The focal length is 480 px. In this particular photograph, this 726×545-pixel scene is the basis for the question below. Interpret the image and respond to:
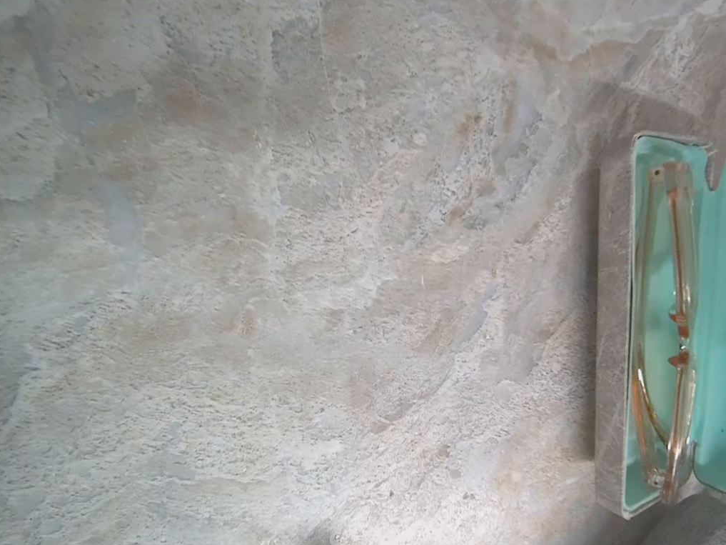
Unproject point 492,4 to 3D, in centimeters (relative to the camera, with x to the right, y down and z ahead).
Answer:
(5.4, -9.8, 20.2)

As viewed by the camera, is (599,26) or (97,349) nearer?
(97,349)

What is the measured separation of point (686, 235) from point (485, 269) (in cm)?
9.7

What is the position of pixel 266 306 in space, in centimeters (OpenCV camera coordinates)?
(-3.6, 1.4, 19.4)

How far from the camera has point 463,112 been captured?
20.4 cm

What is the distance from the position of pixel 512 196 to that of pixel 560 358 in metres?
0.078

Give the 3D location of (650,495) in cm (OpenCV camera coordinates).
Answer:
(14.8, 10.7, 21.5)

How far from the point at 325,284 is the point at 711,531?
21.1 centimetres

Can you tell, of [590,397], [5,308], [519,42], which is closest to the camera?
[5,308]

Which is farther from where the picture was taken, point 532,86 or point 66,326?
point 532,86

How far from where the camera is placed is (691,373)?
0.209 metres

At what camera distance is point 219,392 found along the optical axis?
19.2 centimetres

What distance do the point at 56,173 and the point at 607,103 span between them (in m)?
0.216

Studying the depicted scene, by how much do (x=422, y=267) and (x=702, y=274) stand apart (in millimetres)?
135

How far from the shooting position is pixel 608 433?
0.214 m

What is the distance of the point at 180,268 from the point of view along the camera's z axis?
0.613 feet

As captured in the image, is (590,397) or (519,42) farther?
(590,397)

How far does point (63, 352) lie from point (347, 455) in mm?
109

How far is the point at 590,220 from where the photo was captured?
21.9 centimetres

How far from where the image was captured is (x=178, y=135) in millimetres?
184

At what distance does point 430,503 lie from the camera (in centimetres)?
21.3

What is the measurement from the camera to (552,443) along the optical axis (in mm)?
224

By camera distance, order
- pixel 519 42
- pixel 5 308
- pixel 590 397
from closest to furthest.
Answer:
pixel 5 308
pixel 519 42
pixel 590 397
